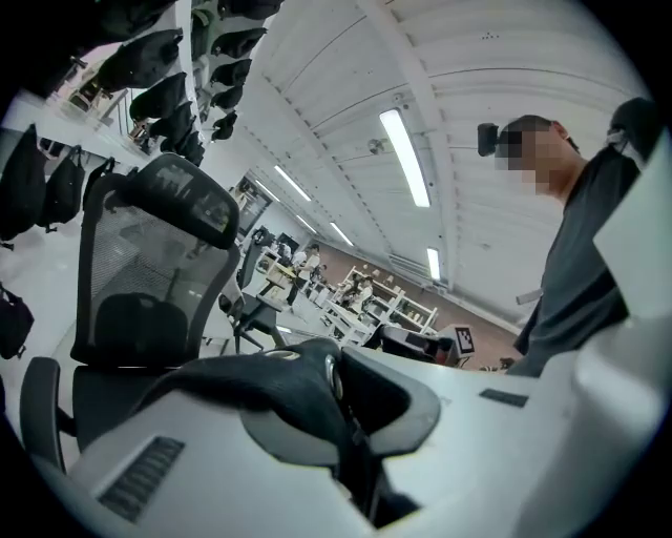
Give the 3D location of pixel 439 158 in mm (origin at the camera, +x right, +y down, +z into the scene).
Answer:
(1066, -1132, 1253)

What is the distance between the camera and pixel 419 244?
3.360 metres

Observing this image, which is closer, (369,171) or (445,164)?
(445,164)

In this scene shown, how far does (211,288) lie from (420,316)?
4257 millimetres

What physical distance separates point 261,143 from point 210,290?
4507mm

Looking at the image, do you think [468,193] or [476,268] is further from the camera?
[476,268]

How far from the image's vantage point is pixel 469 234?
2048 mm

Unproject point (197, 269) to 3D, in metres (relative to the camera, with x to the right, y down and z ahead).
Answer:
(-0.471, 0.004, 0.442)

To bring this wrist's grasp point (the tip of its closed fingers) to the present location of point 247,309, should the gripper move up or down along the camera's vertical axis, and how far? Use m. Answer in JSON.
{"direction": "down", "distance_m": 0.302}

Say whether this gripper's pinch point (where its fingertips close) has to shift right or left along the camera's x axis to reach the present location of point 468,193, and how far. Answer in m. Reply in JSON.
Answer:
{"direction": "right", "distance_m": 1.639}

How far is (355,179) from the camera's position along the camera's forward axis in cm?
278.4

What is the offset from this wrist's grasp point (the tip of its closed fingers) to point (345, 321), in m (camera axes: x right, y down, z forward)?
(0.151, 0.746, 2.211)

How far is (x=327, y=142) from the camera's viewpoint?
2257 mm

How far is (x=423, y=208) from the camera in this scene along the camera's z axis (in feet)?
7.629

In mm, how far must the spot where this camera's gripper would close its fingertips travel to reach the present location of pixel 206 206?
538

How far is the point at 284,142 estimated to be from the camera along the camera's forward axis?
281.4cm

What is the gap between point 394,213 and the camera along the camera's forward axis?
9.899 ft

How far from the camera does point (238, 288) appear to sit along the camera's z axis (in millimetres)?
1110

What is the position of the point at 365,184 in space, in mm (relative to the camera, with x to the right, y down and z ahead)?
(573, -1580, 2741)

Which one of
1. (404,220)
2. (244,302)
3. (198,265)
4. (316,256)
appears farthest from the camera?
(316,256)

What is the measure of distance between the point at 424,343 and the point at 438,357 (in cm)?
4.5

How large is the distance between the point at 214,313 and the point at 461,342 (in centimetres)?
139.5

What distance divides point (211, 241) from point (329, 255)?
490.2 centimetres

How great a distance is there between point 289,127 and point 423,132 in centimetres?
246.0

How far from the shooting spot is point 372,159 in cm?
208.7

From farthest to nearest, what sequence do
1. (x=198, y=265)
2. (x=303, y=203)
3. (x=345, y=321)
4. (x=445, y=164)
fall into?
(x=303, y=203) > (x=345, y=321) > (x=445, y=164) > (x=198, y=265)

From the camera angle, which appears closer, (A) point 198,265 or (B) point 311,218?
(A) point 198,265
